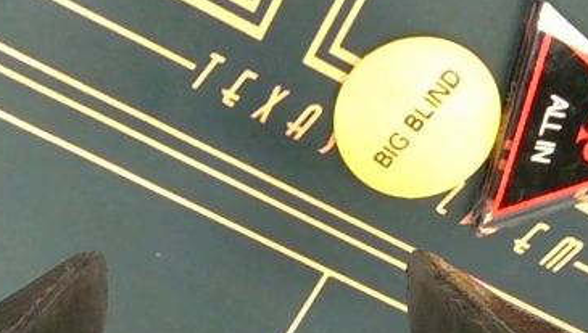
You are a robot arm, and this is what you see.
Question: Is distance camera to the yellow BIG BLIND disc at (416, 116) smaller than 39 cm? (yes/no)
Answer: yes

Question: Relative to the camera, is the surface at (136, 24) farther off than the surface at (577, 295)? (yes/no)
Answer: no

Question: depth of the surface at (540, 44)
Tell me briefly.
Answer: About 20 cm from the camera.

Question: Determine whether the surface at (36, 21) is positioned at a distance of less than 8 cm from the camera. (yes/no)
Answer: no

